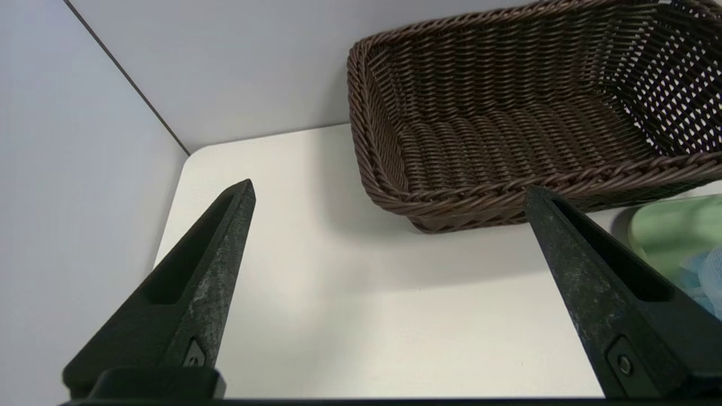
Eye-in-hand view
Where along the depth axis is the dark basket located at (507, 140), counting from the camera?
36.2 centimetres.
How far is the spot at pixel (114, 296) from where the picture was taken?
31.4 centimetres.
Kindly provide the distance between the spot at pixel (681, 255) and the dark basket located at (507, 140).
16.6 centimetres.
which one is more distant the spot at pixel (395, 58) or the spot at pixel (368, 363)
The spot at pixel (395, 58).
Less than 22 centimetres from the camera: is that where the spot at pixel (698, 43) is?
No.
